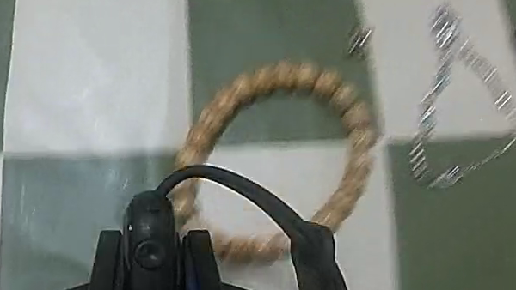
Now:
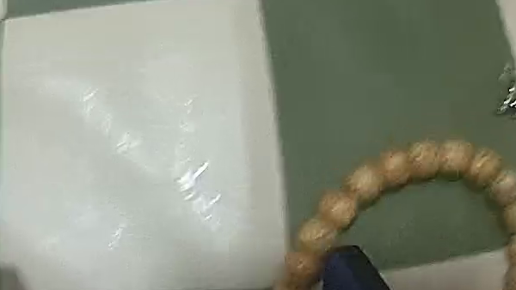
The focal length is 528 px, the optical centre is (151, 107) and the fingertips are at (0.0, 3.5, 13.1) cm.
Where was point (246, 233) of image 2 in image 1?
[163, 117]
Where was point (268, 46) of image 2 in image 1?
[188, 6]
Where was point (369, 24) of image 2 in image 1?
out of view
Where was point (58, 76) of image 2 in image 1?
[51, 21]
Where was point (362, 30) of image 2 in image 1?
out of view
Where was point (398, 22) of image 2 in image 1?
out of view
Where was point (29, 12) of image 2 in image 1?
out of view
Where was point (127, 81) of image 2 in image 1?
[96, 25]
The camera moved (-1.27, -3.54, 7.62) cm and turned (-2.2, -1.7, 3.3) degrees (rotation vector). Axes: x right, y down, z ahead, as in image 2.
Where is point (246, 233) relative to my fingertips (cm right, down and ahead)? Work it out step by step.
Match in image 1: (163, 117)
Lens distortion: small
Corrected for the turn = (163, 117) rotated by (2.2, 1.7, -3.3) degrees = (179, 96)
Parallax in y = 96 - 233 = -137 px
Pixels from centre = 96 - 107 = -11 px
Depth = (focal length × move down - pixels from centre × move ahead) / parallax = (528 × (-3.54) - (-11) × 7.62) / (-137) = (-1869.12 - (-83.82)) / (-137) = -1785.3 / (-137) = 13.0 cm
Right of the camera = (x - centre x) × depth / focal length = (246 - 151) × 13.0 / 528 = 2.3 cm
Down from the camera = (y - centre y) × depth / focal length = (233 - 107) × 13.0 / 528 = 3.1 cm
From the fingertips = (right, down, depth) - fingertips = (2.3, 3.1, 13.0) - (0.0, 3.5, 13.1) = (2.3, -0.4, -0.1) cm
Between the fingers? maybe
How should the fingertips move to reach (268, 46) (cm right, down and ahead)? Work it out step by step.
Match in image 1: (188, 6)
Lens distortion: small
Corrected for the turn = (188, 6) rotated by (2.2, 1.7, -3.3) degrees = (198, -18)
Parallax in x = 198 - 268 = -70 px
Pixels from centre = 198 - 151 = 47 px
Depth = (focal length × move right - pixels from centre × move ahead) / parallax = (528 × (-1.27) - 47 × 7.62) / (-70) = (-670.56 - 358.14) / (-70) = -1028.7 / (-70) = 14.7 cm
Right of the camera = (x - centre x) × depth / focal length = (268 - 151) × 14.7 / 528 = 3.3 cm
Down from the camera = (y - centre y) × depth / focal length = (46 - 107) × 14.7 / 528 = -1.7 cm
From the fingertips = (right, down, depth) - fingertips = (3.3, -1.7, 14.7) - (0.0, 3.5, 13.1) = (3.3, -5.2, 1.6) cm
Between the fingers? no
